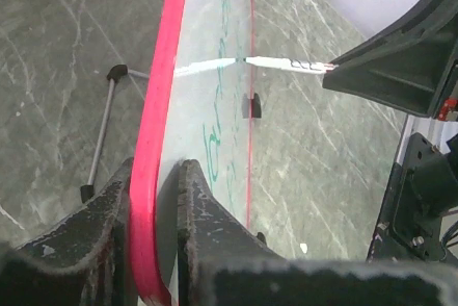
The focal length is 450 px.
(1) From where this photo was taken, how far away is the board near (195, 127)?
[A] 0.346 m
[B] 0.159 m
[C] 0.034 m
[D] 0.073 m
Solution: B
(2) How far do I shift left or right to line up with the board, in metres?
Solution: right by 0.011 m
